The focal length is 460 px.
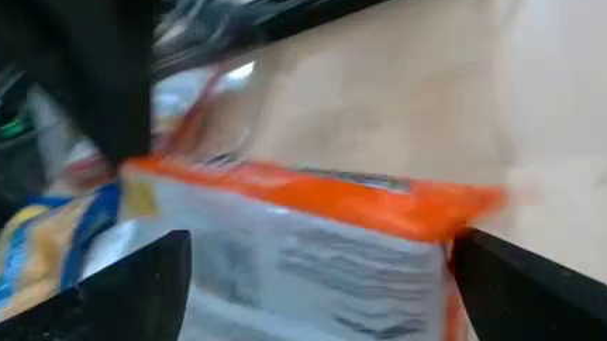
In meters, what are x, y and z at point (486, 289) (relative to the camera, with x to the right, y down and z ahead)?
(0.037, 0.024, 0.093)

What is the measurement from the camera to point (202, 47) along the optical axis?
0.399 m

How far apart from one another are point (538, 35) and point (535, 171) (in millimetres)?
103

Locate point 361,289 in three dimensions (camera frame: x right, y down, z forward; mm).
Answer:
(14, 29, 112)

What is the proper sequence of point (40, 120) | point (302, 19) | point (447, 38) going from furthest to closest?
1. point (40, 120)
2. point (302, 19)
3. point (447, 38)

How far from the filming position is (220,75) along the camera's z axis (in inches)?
15.80

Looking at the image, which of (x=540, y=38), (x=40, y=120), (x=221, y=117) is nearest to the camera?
(x=540, y=38)

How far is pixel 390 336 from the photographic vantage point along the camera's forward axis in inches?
4.40

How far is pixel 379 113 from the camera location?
291mm

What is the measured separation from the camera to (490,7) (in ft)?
1.020

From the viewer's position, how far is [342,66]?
0.348 m

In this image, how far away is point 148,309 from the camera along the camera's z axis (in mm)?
78

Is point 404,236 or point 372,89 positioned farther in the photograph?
point 372,89

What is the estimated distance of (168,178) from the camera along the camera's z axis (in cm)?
14.0

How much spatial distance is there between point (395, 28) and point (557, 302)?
0.307 meters

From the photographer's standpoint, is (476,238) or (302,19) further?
(302,19)

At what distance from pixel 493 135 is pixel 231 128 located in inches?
7.71

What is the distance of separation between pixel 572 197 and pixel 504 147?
42mm

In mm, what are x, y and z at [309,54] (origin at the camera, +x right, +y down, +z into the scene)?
(4, -99, 388)

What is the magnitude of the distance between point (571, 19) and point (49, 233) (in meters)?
0.340

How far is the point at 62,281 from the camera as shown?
0.258 m

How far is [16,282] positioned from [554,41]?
1.140 ft
